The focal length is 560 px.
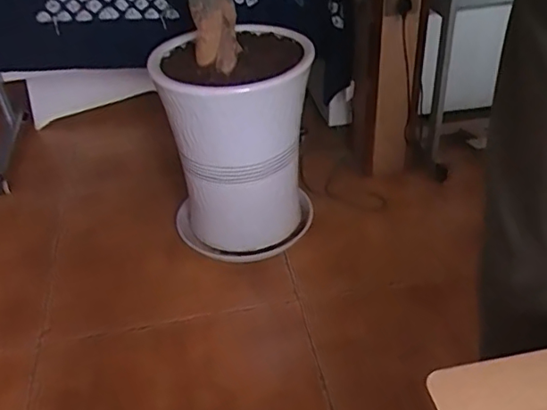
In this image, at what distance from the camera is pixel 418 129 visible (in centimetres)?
171.3

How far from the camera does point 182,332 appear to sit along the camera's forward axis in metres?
1.25

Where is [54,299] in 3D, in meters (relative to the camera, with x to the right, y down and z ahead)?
(-0.540, 0.235, 1.388)

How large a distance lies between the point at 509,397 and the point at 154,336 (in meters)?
0.85

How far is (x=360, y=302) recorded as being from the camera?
4.445 feet

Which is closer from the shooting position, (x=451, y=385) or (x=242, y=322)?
(x=451, y=385)

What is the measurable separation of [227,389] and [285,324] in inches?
8.95

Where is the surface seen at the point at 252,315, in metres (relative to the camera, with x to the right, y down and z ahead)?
(-0.048, 0.257, 1.310)

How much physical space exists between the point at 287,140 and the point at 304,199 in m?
0.28

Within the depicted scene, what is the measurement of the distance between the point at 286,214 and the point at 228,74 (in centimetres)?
41.1

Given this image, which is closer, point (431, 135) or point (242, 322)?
point (242, 322)

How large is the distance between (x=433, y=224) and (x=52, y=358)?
41.55 inches

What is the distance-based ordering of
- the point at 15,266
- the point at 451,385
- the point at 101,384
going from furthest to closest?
1. the point at 15,266
2. the point at 101,384
3. the point at 451,385

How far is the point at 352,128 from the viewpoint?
73.10 inches

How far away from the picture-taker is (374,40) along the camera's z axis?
151.3cm

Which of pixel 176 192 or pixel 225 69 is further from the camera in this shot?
pixel 176 192

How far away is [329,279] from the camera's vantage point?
1409 mm

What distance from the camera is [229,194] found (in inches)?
55.23

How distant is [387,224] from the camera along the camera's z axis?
1.63m

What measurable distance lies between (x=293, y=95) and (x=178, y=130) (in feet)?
0.92

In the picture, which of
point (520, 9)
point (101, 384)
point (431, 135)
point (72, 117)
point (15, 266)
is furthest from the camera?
point (72, 117)

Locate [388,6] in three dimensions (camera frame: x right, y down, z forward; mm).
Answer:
(293, -505, 1430)

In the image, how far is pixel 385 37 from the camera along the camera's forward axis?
4.885ft
